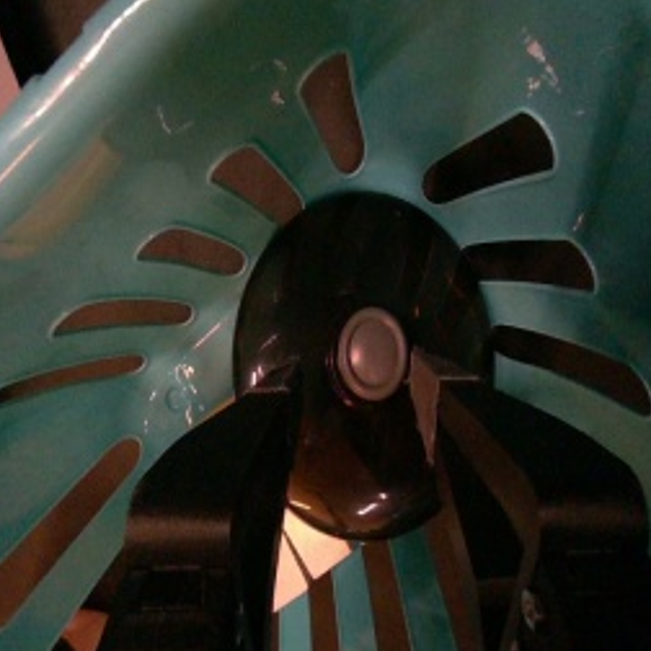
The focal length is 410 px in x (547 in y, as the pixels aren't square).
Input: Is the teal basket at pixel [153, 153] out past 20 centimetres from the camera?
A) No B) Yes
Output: A
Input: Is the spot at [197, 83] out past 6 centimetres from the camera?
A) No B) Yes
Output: B
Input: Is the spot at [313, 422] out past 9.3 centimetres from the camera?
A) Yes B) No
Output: A
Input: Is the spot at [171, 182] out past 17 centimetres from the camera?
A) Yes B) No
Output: B
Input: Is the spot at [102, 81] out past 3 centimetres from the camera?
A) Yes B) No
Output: A
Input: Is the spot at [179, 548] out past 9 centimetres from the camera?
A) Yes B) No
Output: B
